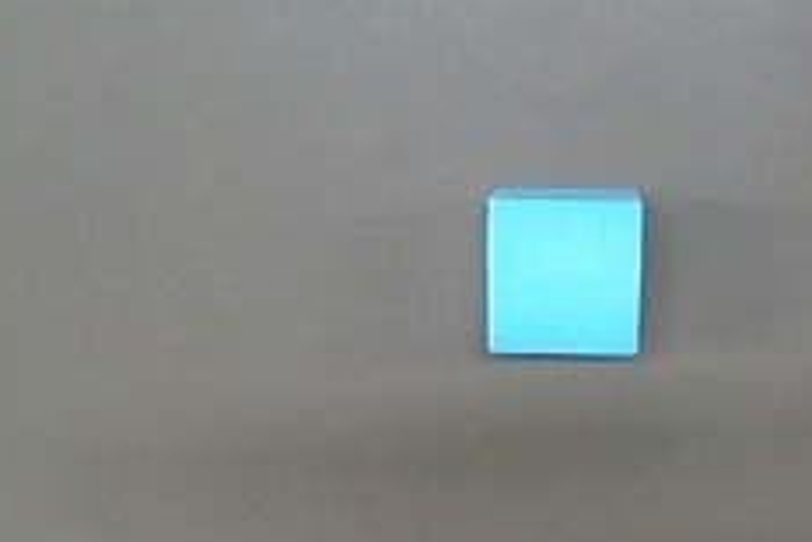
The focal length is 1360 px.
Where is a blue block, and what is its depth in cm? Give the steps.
Pixel: (565, 250)
Opposite edges: (565, 190), (565, 354)
Size in the image = 354 − 190 = 164 px
Physical size ≈ 6.5 cm
Depth = focal length × physical size / size in the image = 1360 × 6.5 / 164 = 53.9 cm
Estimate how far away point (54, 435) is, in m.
0.605
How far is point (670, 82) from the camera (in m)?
0.572
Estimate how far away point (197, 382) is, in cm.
60.0
